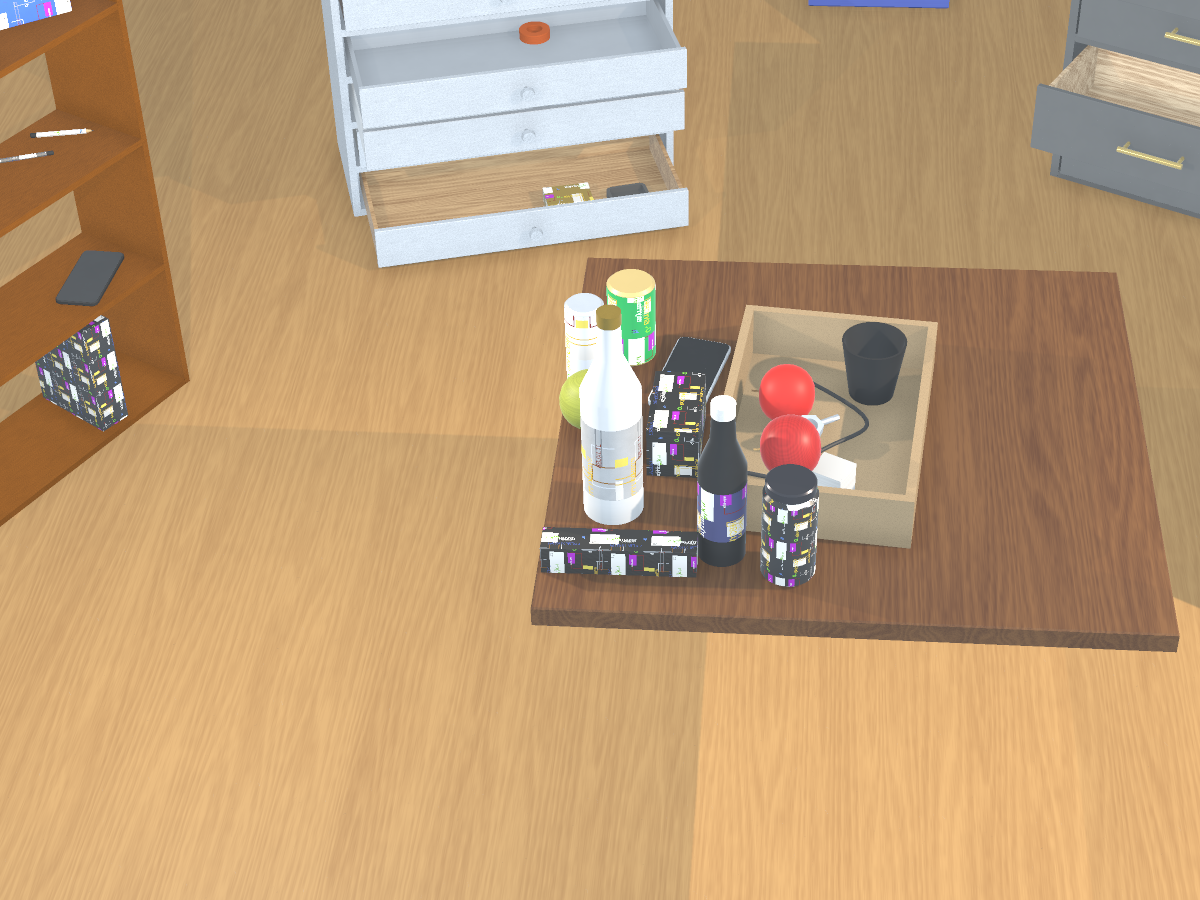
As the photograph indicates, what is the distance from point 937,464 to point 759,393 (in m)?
0.249

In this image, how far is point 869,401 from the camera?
290.0 centimetres

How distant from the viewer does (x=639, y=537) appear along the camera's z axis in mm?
2651

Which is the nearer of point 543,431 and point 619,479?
point 619,479

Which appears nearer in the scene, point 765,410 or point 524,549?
point 765,410

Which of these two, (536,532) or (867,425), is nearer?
(867,425)

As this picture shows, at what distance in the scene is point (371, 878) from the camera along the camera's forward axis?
3.091m

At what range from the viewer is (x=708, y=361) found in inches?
117.39

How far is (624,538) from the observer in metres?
2.650

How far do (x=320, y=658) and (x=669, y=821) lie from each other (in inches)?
25.48

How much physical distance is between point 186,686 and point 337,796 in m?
0.349

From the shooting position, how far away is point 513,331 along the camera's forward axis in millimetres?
4120

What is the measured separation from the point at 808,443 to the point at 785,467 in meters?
0.093

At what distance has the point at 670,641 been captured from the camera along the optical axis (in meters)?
3.453

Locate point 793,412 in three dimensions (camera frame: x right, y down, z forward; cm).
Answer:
(25.2, -4.9, 282.9)

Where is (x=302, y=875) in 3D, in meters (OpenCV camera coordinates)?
(-0.424, 0.606, 3.098)

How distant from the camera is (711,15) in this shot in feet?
16.691
